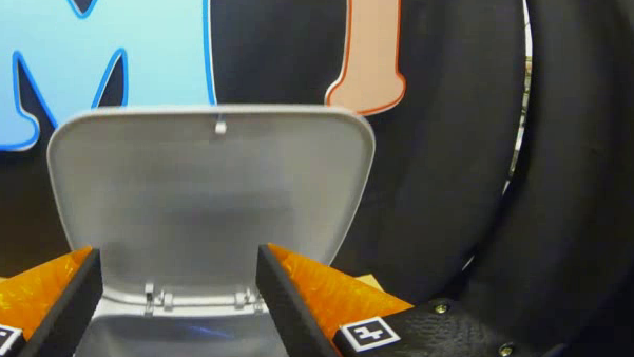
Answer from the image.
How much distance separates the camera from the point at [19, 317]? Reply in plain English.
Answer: Roughly 6.3 cm from the viewpoint.
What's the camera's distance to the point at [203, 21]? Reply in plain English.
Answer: That's 32.4 cm.
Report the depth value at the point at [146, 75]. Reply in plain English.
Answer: It's about 32.0 cm away.
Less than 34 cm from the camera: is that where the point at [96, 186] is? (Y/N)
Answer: Y
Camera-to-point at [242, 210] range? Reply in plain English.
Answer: I'd say 20.3 cm.
